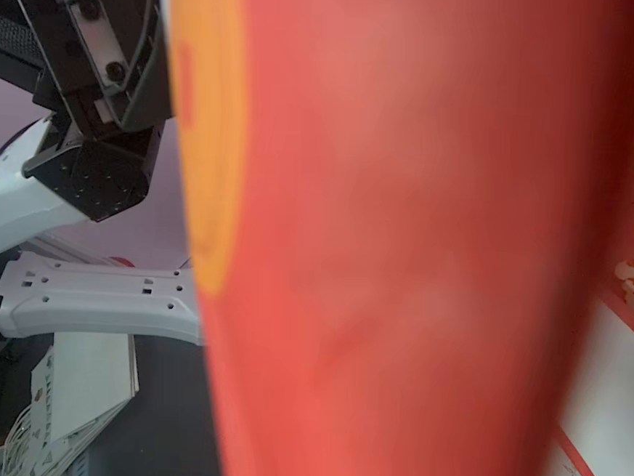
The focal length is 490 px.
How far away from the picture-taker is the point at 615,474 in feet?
1.148

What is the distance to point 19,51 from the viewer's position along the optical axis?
0.274 metres

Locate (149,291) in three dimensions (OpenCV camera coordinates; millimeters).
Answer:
(-155, 45, 465)

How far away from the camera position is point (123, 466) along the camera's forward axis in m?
0.721

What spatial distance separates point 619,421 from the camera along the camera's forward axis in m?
0.356

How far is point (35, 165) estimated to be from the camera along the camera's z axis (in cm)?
32.1

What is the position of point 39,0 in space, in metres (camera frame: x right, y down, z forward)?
(-0.137, -0.110, 0.242)

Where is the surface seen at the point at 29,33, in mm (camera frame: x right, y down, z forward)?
(-153, -103, 262)

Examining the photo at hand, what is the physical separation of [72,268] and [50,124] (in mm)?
181

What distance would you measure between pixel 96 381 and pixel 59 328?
37.7 cm

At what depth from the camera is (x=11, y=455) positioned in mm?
937

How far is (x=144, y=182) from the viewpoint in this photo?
0.323 metres

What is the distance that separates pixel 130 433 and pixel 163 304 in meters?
0.376

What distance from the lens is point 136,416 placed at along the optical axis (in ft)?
2.475

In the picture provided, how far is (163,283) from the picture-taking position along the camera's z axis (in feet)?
1.537

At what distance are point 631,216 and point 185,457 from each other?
1.863ft
